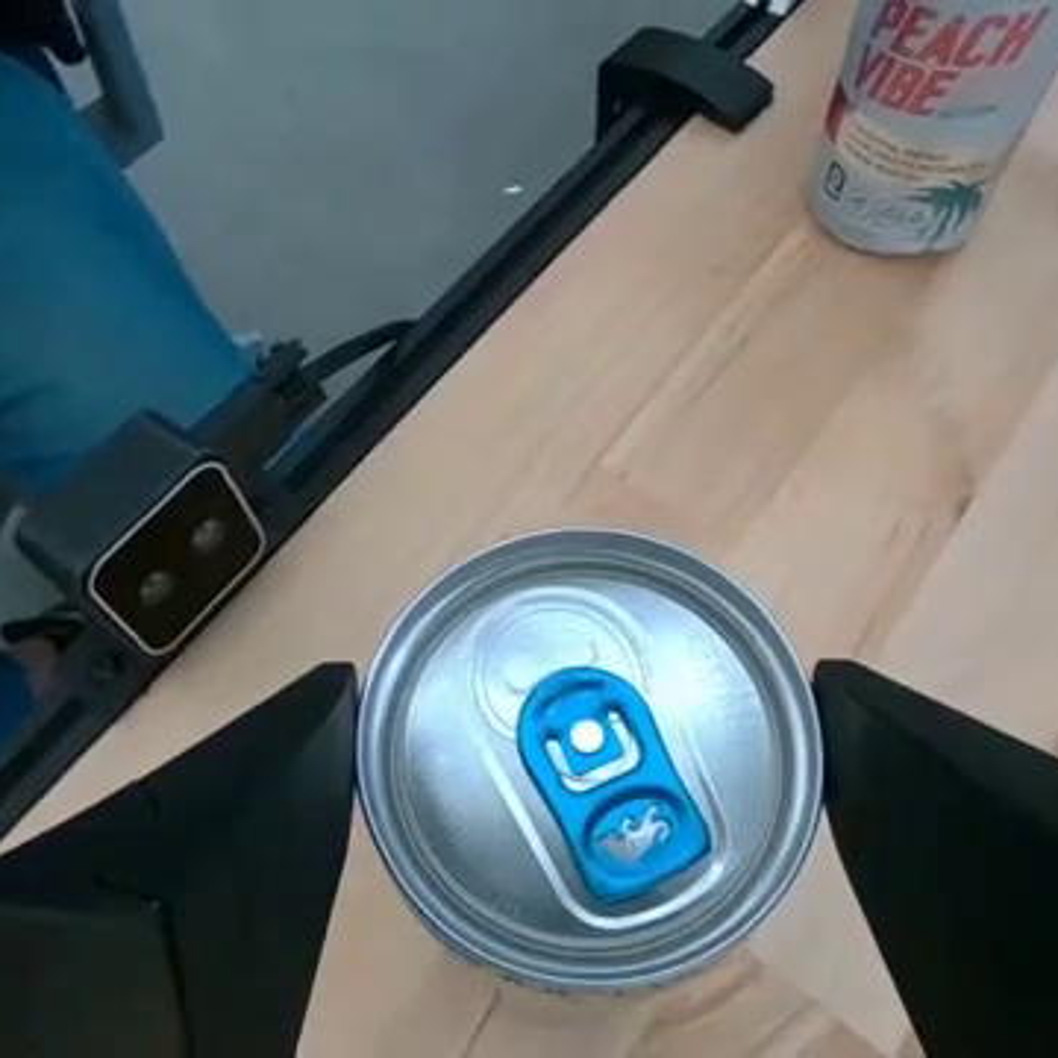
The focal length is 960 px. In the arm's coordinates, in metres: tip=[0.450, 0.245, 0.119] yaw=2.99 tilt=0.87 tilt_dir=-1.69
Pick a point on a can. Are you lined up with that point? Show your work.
Can: at (589, 730)
Where the gripper would land if lowered straight down: (599, 695)
Error right in the picture ≈ -0.002 m
Error up in the picture ≈ -0.005 m
Picture right, in the arm's axes = (cos(yaw), sin(yaw)) = (cos(2.99), sin(2.99)) = (-0.989, 0.151)
Picture up, in the arm's axes = (-sin(yaw), cos(yaw)) = (-0.151, -0.989)
Move = error right × picture right + error up × picture up = -0.002 × (-0.989, 0.151) + (-0.005) × (-0.151, -0.989) = (0.003, 0.005) m
Goal = tip + move = (0.450, 0.245) + (0.003, 0.005) = (0.453, 0.250) m
Length of the move = √(0.003² + 0.005²) = 0.006 m
Lined up (within 0.02 m)? 0.006 < 0.02, so yes
